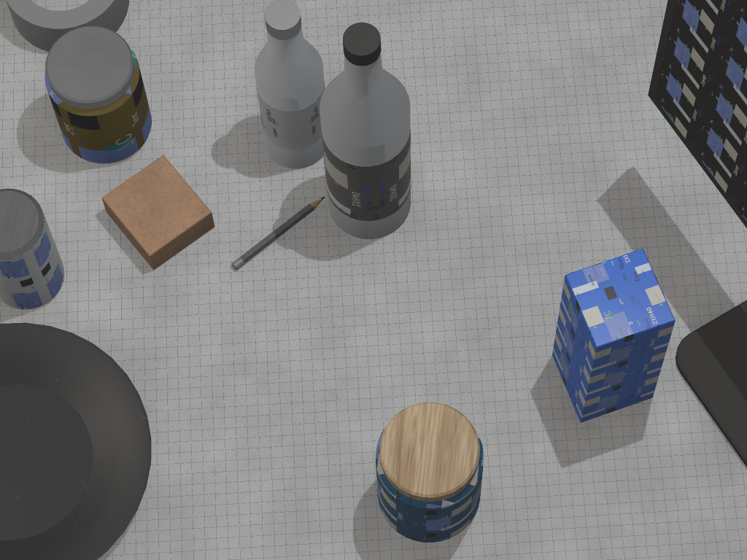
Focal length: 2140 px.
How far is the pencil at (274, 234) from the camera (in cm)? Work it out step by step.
Real size ≈ 10.7 cm
Edges: (233, 267), (324, 197)
Size in pixels = √((324 - 233)² + (267 - 197)²) = 115 px
Distance = focal length × real size / size in pixels = 2140 × 10.7 / 115 = 199.1 cm
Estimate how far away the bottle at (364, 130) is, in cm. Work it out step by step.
Real size ≈ 7.4 cm
Edges: (322, 132), (410, 129)
Size in pixels = √((410 - 322)² + (132 - 129)²) = 88 px
Distance = focal length × real size / size in pixels = 2140 × 7.4 / 88 = 180.0 cm
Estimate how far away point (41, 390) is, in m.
1.89
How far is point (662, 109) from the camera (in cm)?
184.0
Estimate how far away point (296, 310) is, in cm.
192.4
